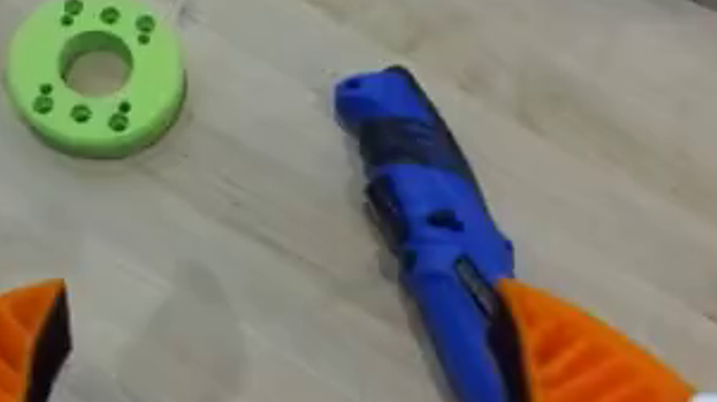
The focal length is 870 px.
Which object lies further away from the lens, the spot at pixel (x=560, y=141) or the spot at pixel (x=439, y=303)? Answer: The spot at pixel (x=560, y=141).
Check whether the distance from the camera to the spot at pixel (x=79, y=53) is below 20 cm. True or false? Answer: False.
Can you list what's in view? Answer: I can see a green ring with holes, a blue and black handheld tool, and my orange gripper fingers over a pale wood-like surface.
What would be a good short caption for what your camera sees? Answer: Gripper above a blue tool and green ring
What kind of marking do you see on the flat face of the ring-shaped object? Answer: Small round holes around its center
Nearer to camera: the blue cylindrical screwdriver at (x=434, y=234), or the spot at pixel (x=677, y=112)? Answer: The blue cylindrical screwdriver at (x=434, y=234).
